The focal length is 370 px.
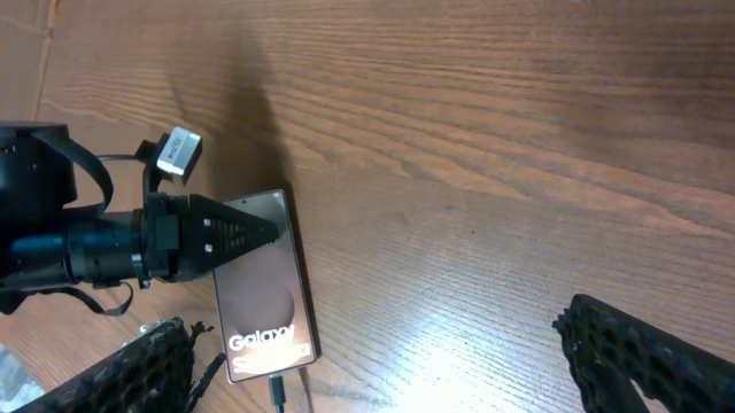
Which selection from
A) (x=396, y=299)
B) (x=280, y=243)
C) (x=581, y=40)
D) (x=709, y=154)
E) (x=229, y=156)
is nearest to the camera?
(x=709, y=154)

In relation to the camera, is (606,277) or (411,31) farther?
(411,31)

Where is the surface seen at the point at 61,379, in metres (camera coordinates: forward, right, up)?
(0.571, -0.468, -0.270)

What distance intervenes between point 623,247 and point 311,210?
243mm

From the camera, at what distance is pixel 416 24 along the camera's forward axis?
31.1cm

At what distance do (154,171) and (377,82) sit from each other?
20.7 cm

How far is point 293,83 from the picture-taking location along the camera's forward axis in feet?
1.225

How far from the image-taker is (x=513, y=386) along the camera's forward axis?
0.255 metres

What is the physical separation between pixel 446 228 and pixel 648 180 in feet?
0.429

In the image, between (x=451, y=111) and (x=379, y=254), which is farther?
(x=379, y=254)

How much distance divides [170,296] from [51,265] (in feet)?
0.671

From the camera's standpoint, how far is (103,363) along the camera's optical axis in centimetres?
7.1

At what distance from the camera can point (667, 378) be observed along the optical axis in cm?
6.3

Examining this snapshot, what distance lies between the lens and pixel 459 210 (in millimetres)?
282

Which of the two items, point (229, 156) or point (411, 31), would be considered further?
point (229, 156)

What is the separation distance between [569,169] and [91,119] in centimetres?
65.8

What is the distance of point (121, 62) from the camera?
541 mm

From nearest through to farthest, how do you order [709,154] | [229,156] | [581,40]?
[709,154] → [581,40] → [229,156]

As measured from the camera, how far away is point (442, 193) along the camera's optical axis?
0.289 meters

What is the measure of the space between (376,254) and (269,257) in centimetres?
10.5

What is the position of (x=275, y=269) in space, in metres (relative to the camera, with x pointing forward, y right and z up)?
(0.347, -0.083, -0.060)

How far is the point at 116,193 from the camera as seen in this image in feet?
1.723

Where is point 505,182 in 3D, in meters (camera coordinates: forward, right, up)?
(0.267, 0.102, 0.016)
